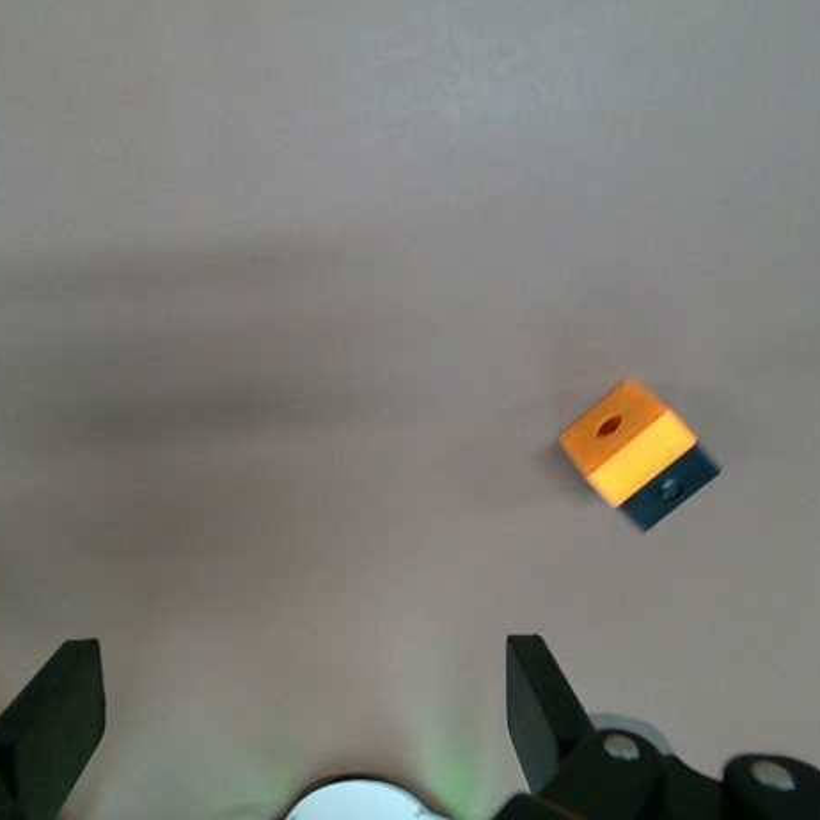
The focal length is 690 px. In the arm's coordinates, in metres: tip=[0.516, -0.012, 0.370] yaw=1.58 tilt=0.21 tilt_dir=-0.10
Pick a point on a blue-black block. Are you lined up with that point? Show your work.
Blue-black block: pixel (691, 469)
Spot straight below the gripper: (342, 319)
Error right in the picture: about 0.244 m
Error up in the picture: about -0.091 m
Picture right, in the arm's axes = (cos(yaw), sin(yaw)) = (cos(1.58), sin(1.58)) = (-0.009, 1.000)
Picture up, in the arm's axes = (-sin(yaw), cos(yaw)) = (-1.000, -0.009)
Move = error right * picture right + error up * picture up = 0.244 * (-0.009, 1.000) + (-0.091) * (-1.000, -0.009) = (0.089, 0.245) m
Goal = tip + move = (0.516, -0.012) + (0.089, 0.245) = (0.605, 0.233) m
Length of the move = sqrt(0.089^2 + 0.245^2) = 0.261 m
Lined up (within 0.02 m)? 0.261 >= 0.02, so no
